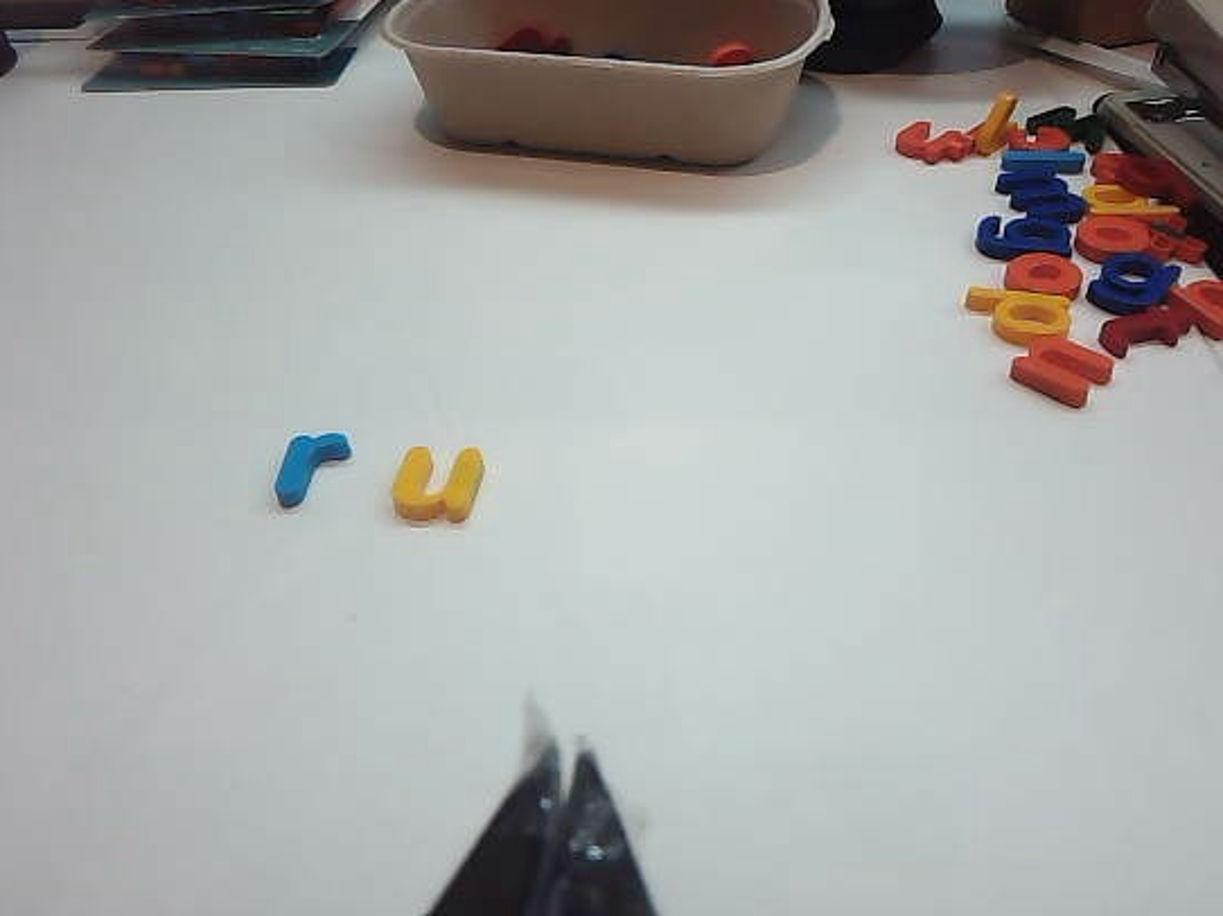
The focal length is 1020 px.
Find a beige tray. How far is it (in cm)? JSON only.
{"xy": [653, 102], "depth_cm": 40.9}
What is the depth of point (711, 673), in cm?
23.8
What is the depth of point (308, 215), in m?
0.414
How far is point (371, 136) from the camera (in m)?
0.469
